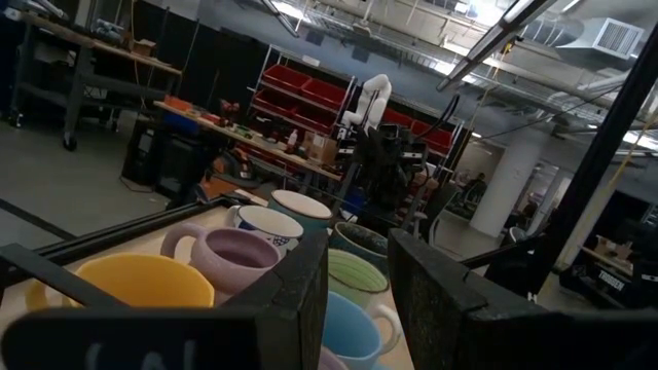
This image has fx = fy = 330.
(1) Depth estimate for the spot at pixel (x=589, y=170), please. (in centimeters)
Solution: It's roughly 65.2 cm from the lens.
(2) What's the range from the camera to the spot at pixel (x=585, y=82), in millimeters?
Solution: Looks like 3526 mm.
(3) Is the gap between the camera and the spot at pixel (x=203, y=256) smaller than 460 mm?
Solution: yes
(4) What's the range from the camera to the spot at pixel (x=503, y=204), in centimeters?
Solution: Its depth is about 454.4 cm.
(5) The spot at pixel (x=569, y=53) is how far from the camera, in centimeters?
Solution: Estimated at 308.6 cm.
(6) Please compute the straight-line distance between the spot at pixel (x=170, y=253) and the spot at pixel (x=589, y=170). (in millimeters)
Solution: They're about 754 mm apart.
